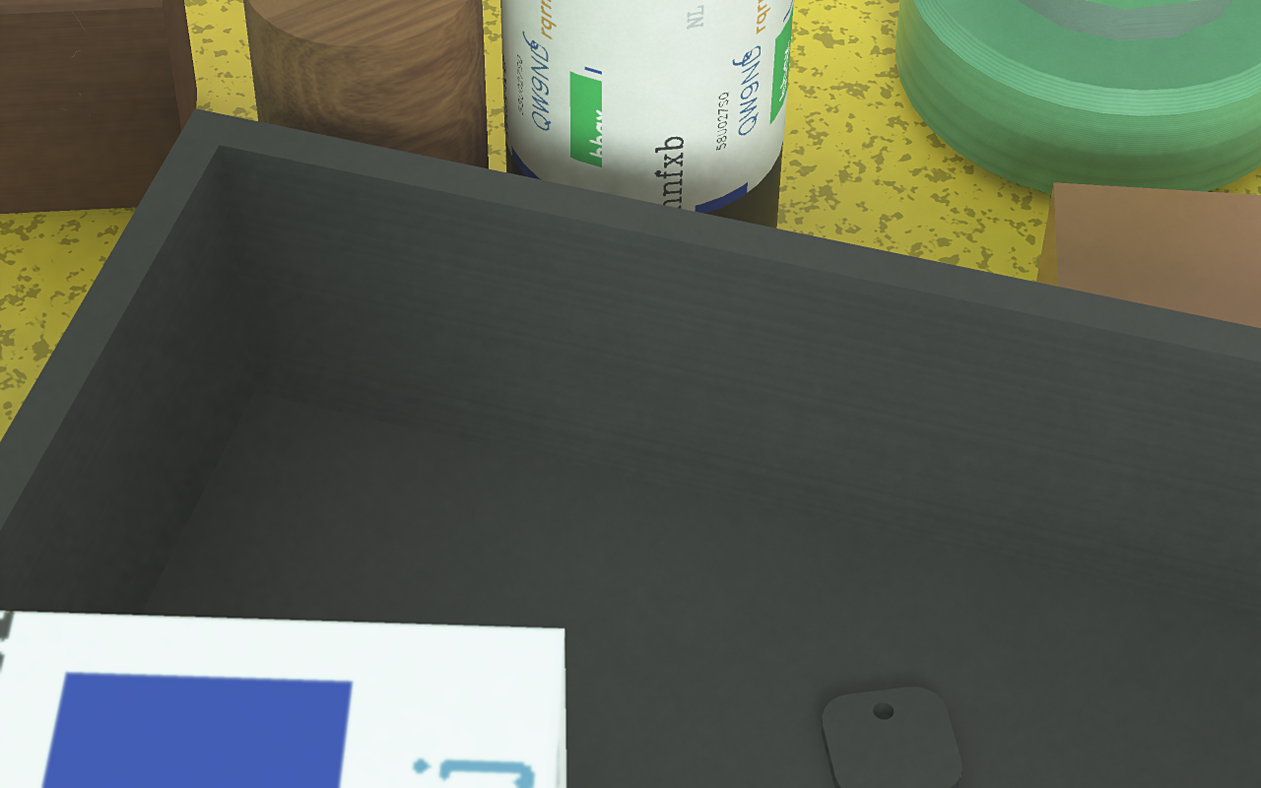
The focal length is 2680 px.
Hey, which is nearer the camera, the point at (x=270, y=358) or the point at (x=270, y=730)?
The point at (x=270, y=730)
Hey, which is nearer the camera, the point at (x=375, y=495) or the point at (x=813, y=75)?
The point at (x=375, y=495)
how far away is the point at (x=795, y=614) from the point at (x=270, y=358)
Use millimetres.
Approx. 123 mm
